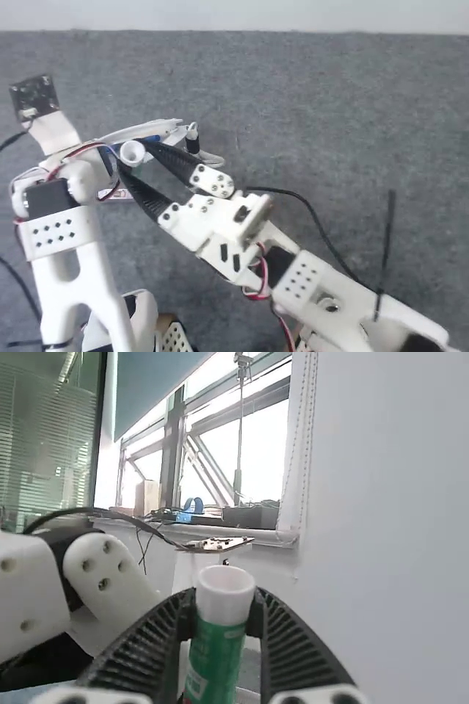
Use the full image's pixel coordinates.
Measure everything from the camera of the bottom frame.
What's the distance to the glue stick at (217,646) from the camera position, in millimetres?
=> 122 mm
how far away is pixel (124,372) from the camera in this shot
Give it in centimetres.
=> 205.5 cm
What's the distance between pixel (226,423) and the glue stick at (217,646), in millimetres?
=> 1213 mm
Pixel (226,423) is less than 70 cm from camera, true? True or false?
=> False
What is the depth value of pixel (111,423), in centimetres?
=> 248.1 cm
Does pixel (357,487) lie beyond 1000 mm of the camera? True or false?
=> False
